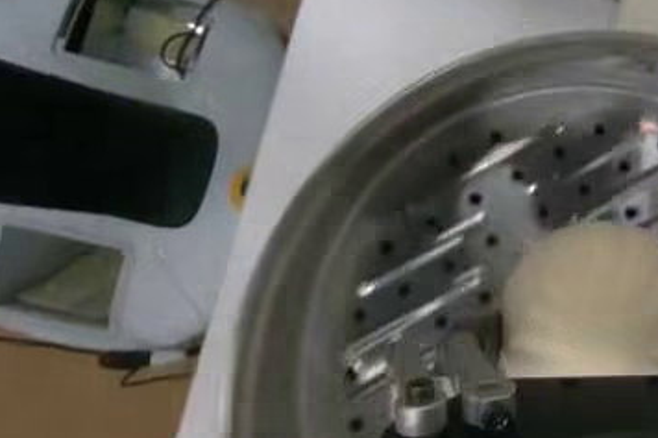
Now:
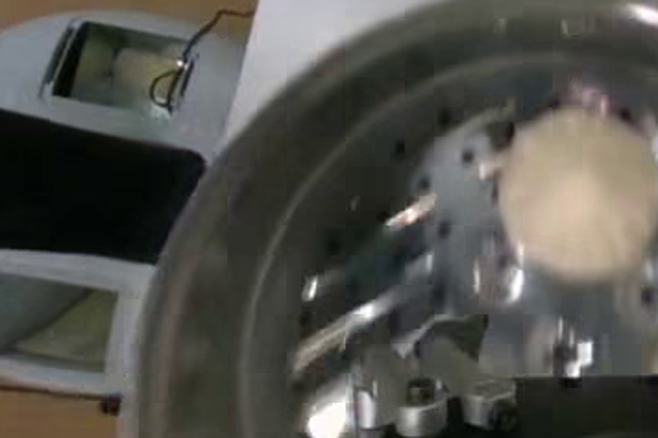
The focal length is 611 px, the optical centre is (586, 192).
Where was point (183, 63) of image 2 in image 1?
[196, 27]
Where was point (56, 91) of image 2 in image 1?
[67, 46]
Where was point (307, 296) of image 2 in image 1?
[361, 296]
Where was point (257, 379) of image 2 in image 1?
[314, 372]
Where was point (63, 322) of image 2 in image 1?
[67, 276]
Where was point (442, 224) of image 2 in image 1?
[491, 234]
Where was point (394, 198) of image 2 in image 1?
[446, 212]
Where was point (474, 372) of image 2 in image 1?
on the gripper
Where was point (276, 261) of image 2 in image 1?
[336, 264]
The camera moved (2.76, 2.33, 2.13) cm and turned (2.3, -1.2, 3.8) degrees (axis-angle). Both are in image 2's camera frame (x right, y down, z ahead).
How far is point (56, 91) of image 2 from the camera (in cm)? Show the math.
Same point in image 1: (67, 46)
Lens distortion: too large to triangulate
Estimated depth ≈ 91.6 cm
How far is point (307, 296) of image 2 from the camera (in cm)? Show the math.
Same point in image 1: (361, 296)
Lens distortion: small
Corrected for the turn = (361, 296) rotated by (-2.3, 1.2, -3.8) degrees = (382, 335)
Shift in x = 382 - 307 = 75 px
Pixels from centre = 382 - 586 = -204 px
Depth = (focal length * move right - pixels from centre * move ahead) / shift = (611 * 2.76 - (-204) * 2.13) / 75 = (1686.36 - (-434.52)) / 75 = 2120.88 / 75 = 28.3 cm
